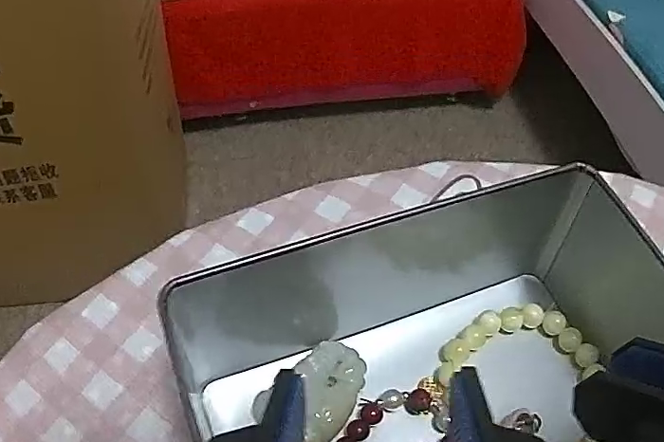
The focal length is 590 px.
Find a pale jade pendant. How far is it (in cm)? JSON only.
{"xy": [332, 387], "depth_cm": 19.8}
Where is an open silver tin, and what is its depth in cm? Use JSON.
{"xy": [379, 249], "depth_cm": 17.8}
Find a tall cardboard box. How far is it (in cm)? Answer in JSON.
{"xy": [0, 60], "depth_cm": 60.0}
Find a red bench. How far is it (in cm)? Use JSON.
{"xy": [341, 41], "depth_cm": 115.1}
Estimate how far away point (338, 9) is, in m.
1.085
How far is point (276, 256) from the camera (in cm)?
15.8
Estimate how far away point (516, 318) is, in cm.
22.1
